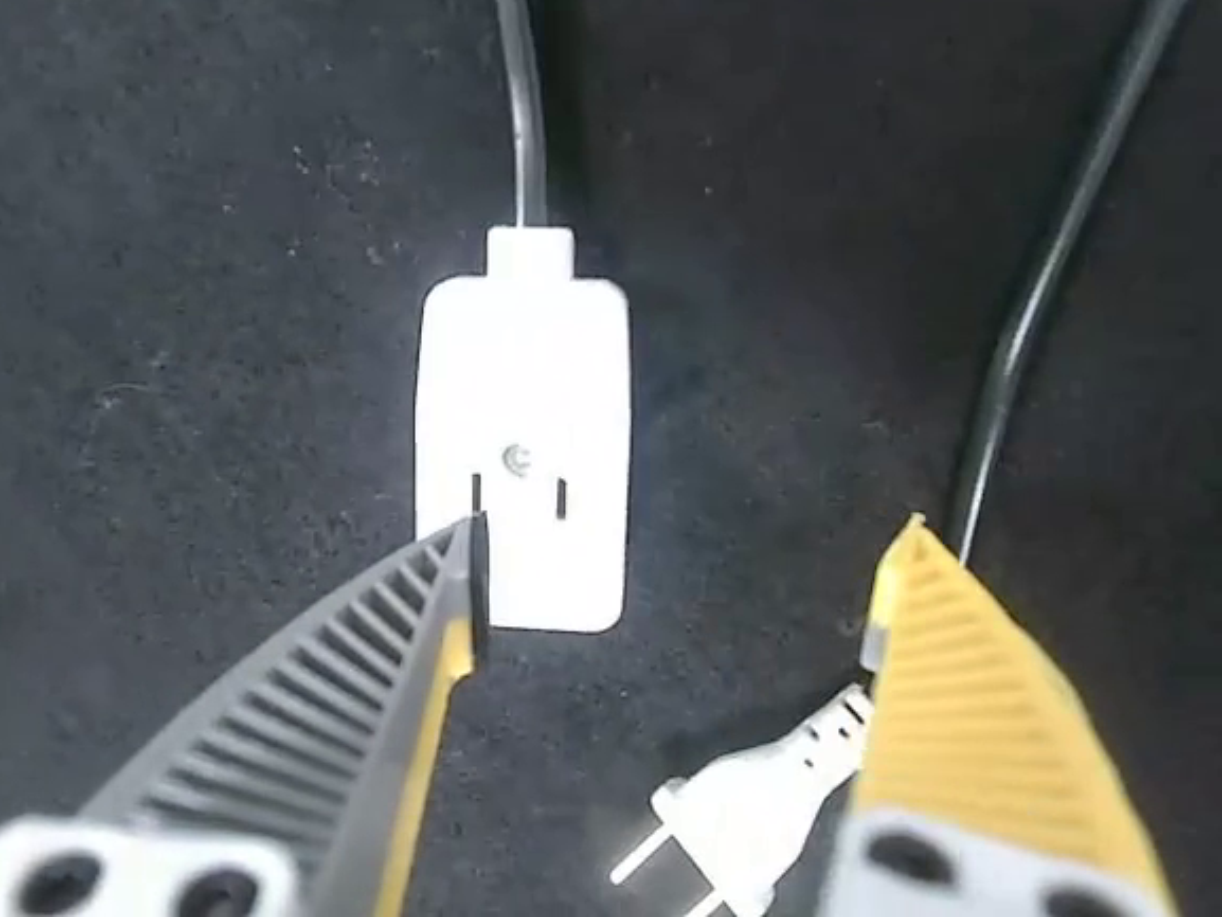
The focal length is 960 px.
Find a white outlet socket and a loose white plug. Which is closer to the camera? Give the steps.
White outlet socket: pixel (522, 441), depth ≈ 13.0 cm
Loose white plug: pixel (755, 822), depth ≈ 15.3 cm
Depths: 13.0 < 15.3
Closer: white outlet socket
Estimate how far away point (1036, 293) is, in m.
0.14
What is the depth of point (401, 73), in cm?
13.8
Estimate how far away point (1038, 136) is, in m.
0.13
